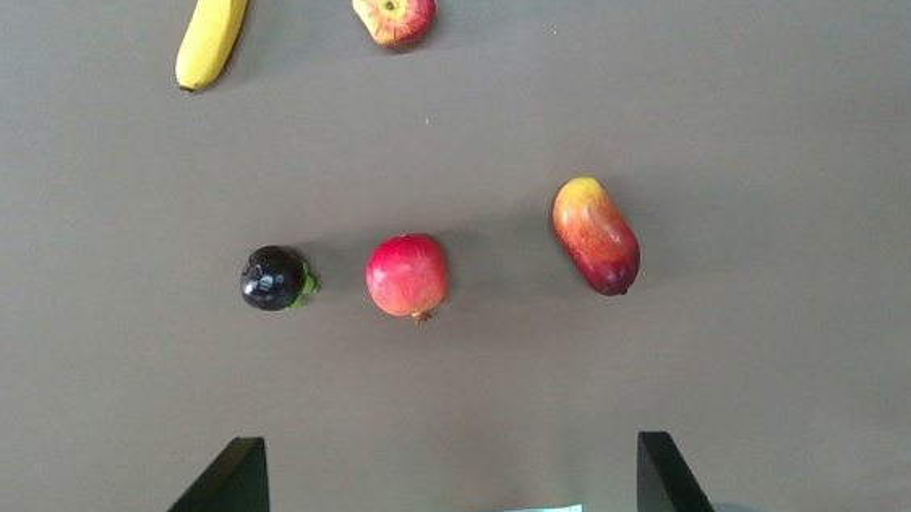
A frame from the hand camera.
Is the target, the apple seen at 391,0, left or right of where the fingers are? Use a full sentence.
Compared with the jaws, the apple seen at 391,0 is off to the left.
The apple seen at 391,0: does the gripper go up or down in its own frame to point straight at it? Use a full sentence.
In the gripper's own frame, the vertical direction toward the apple seen at 391,0 is up.
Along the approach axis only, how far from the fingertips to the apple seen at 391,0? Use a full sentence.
The forward distance from the fingertips along the gripper's axis to the apple seen at 391,0 is 38.9 centimeters.
